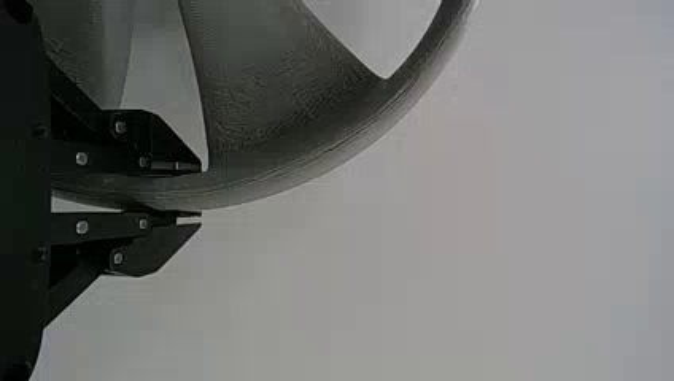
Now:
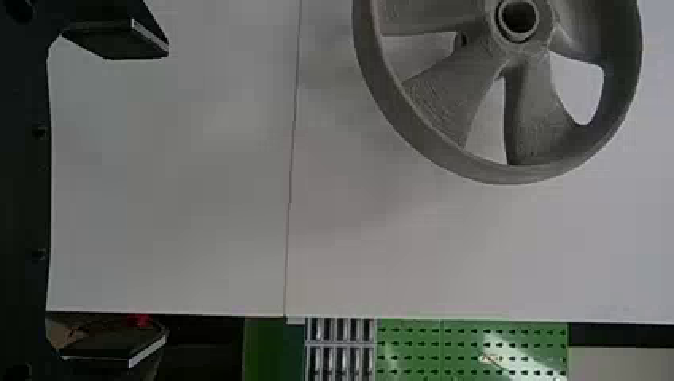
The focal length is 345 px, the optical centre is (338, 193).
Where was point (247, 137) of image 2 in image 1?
out of view
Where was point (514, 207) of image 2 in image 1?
[287, 212]
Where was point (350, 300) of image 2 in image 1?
out of view
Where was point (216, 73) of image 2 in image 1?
out of view
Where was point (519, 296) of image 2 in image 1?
[285, 355]
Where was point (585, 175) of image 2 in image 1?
[419, 162]
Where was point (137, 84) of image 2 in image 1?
out of view
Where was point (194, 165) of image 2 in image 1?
out of view
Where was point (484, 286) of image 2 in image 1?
[226, 339]
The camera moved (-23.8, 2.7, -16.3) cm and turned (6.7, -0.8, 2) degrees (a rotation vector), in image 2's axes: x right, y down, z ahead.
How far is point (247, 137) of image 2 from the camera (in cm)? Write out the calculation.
Match in image 1: out of view, so can't triangulate
Depth by eye ≈ 38.5 cm
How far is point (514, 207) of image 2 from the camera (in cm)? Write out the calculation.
Match in image 1: (287, 212)
Lens distortion: small
With the camera's turn undone = (287, 212) rotated by (-6.7, 0.8, -2) degrees = (293, 255)
Disparity in x = 293 − 514 = -221 px
Pixels from centre = 293 − 338 = -45 px
Depth = (focal length × move right − pixels from centre × move ahead) ÷ disparity = (345 × (-23.8) − (-45) × (-16.3)) ÷ (-221) = (-8211 − 733.5) ÷ (-221) = -8944.5 ÷ (-221) = 40.5 cm
